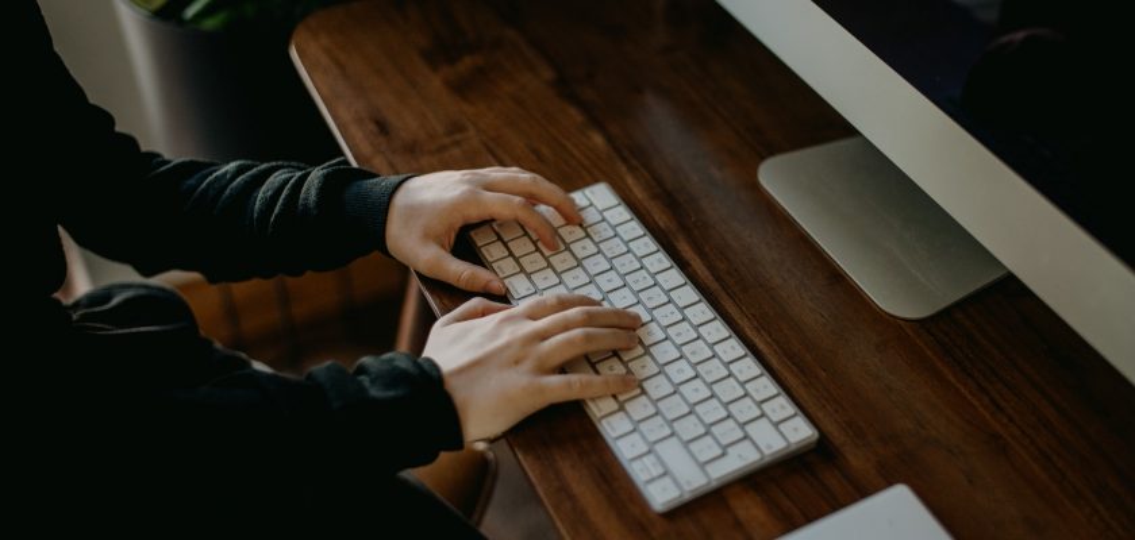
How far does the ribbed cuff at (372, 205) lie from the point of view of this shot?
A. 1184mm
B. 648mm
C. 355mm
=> A.
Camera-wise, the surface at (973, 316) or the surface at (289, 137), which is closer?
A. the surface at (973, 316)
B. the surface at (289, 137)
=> A.
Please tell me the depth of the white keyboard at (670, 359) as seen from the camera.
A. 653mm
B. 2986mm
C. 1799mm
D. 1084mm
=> D.
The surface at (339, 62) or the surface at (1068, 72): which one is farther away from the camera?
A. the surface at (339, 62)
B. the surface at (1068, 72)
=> A.
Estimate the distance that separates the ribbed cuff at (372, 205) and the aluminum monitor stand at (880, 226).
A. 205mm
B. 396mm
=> B.
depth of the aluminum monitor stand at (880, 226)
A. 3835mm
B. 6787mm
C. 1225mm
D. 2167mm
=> C.
